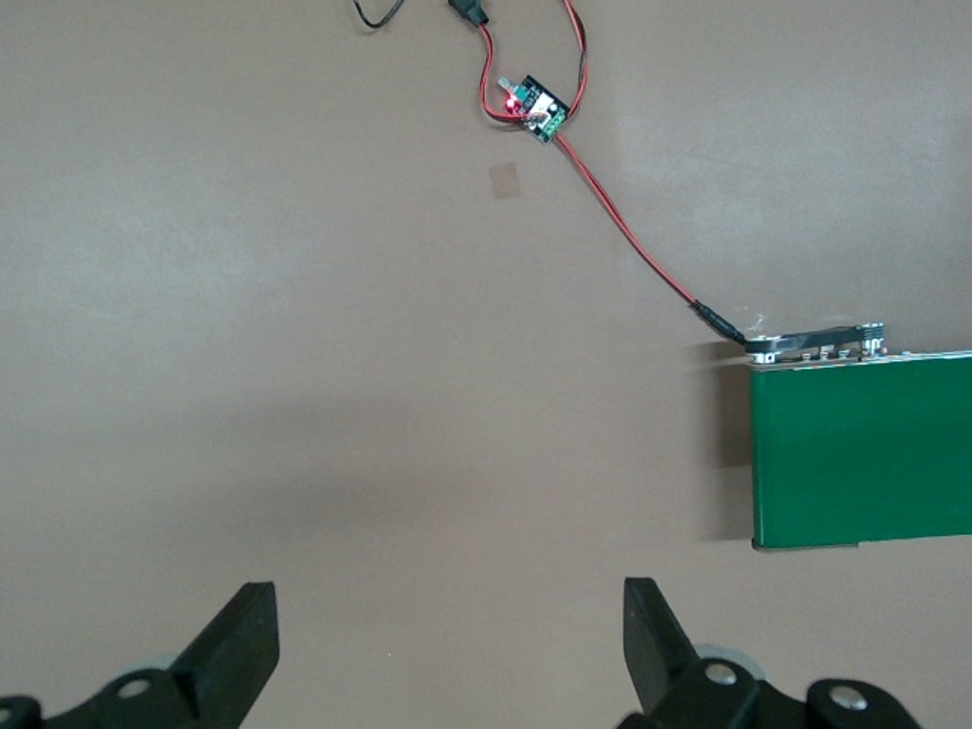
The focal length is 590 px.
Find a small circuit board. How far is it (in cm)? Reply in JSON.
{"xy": [544, 113], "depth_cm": 50.3}
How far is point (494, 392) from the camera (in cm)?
54.5
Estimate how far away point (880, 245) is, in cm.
51.3
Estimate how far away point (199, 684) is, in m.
0.113
